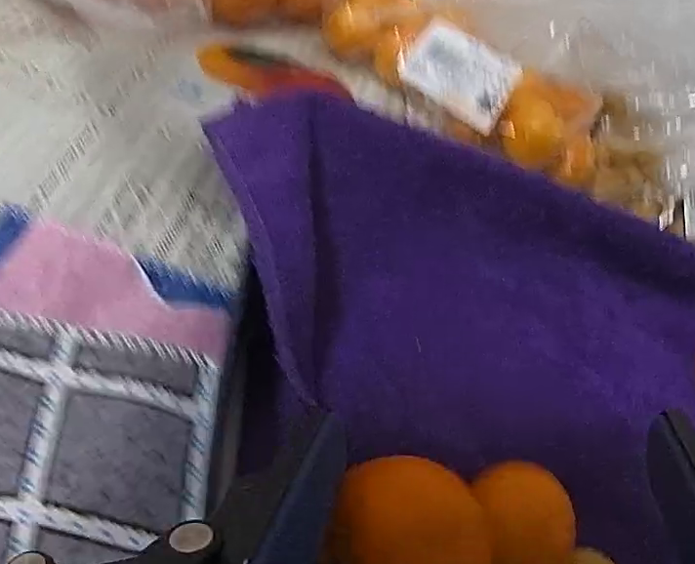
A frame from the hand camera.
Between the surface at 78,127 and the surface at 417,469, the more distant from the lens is the surface at 78,127.
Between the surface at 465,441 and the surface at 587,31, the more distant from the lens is the surface at 587,31.
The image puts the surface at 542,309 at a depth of 22.8 centimeters.
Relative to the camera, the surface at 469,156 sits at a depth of 22.1 centimeters.
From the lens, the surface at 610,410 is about 20.6 centimeters away.
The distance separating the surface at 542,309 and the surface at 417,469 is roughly 12.5 centimeters.
